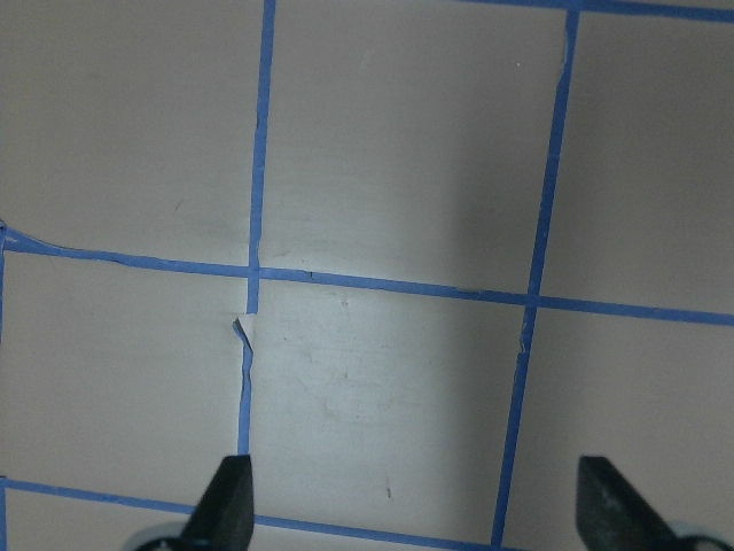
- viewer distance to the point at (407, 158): 44 centimetres
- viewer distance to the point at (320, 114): 44 centimetres
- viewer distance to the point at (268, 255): 46 centimetres
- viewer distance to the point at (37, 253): 47 centimetres
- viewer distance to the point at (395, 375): 47 centimetres
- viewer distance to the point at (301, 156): 44 centimetres
